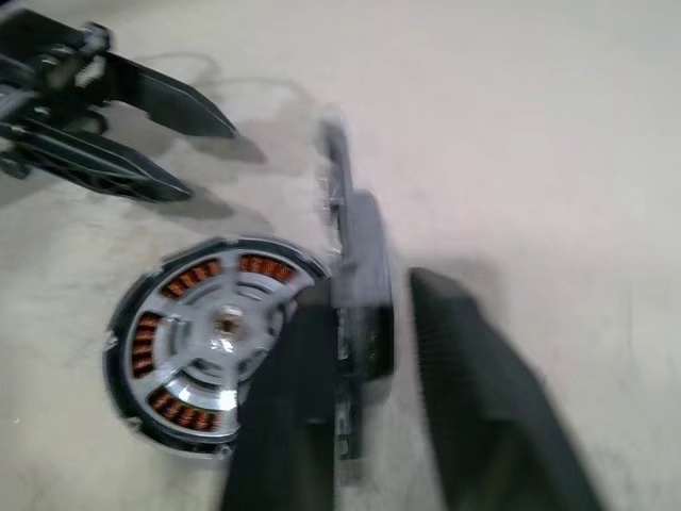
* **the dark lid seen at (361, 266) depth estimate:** 9.2 centimetres
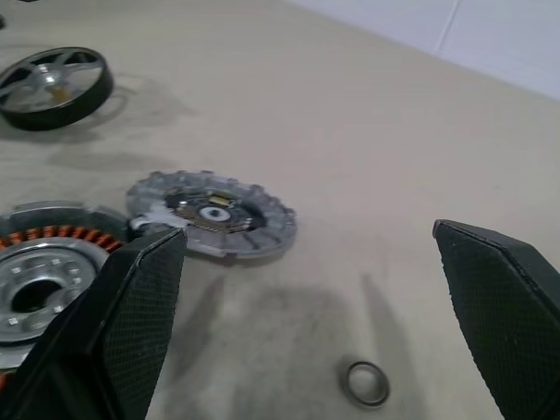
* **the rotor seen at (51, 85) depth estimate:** 27.2 centimetres
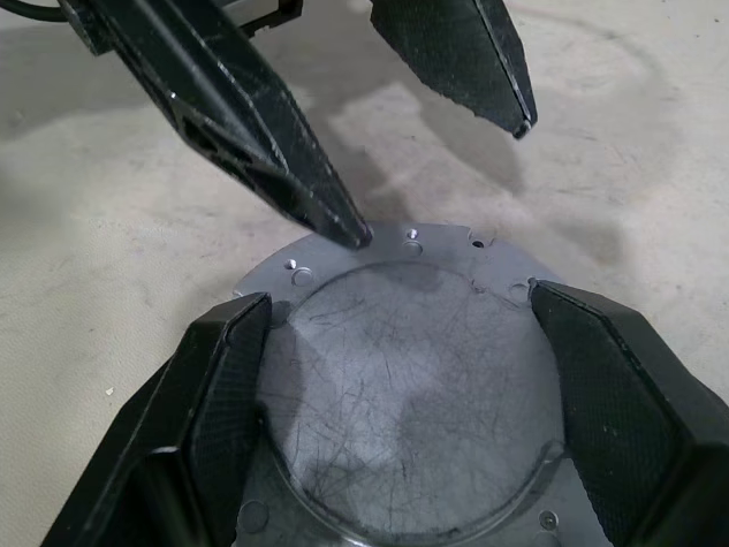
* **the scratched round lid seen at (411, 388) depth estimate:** 9.4 centimetres
